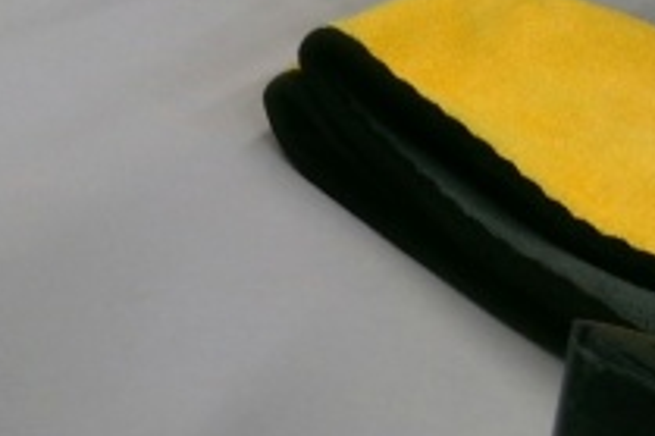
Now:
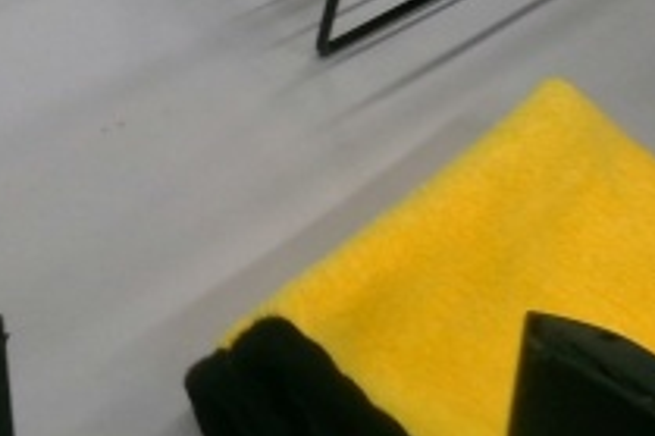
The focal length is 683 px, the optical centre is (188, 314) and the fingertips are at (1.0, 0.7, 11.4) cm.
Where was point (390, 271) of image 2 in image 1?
[396, 25]
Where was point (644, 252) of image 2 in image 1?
[564, 35]
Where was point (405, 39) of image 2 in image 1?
out of view
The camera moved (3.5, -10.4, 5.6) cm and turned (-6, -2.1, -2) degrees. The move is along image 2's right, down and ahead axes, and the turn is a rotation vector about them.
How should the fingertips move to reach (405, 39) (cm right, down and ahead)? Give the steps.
Match in image 1: out of view, so can't triangulate
Estimated depth ≈ 24.4 cm
Right of the camera = (x - centre x) × depth / focal length = (405 - 188) × 24.4 / 683 = 7.8 cm
Down from the camera = (y - centre y) × depth / focal length = (39 - 314) × 24.4 / 683 = -9.8 cm
Offset = (right, down, depth) - fingertips = (7.8, -9.8, 24.4) - (1.0, 0.7, 11.4) = (6.8, -10.5, 13.0) cm
Would the fingertips close on that exact spot? no
